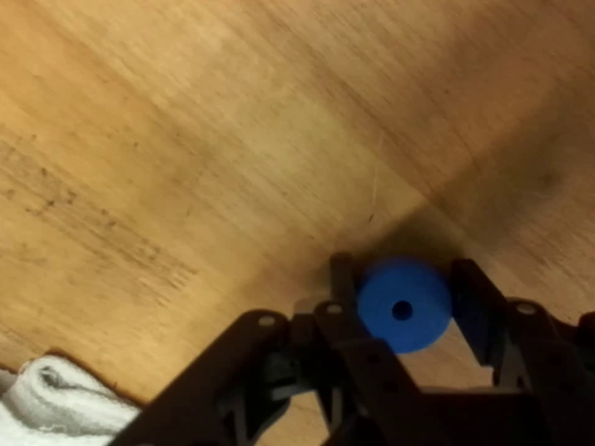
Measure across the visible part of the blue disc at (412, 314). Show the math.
True size ~ 3.5 cm
Opposite edges: (379, 265), (432, 343)
Size in the image = sqrt((432 - 379)**2 + (343 - 265)**2) = 94 px
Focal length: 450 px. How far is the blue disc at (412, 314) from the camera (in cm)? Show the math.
Depth = focal length * true size / size in the image = 450 * 3.5 / 94 = 16.8 cm
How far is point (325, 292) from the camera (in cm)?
17.6
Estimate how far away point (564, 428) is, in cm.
7.6
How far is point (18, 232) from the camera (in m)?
0.174
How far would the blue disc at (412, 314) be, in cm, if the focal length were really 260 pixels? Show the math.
Depth = focal length * true size / size in the image = 260 * 3.5 / 94 = 9.7 cm
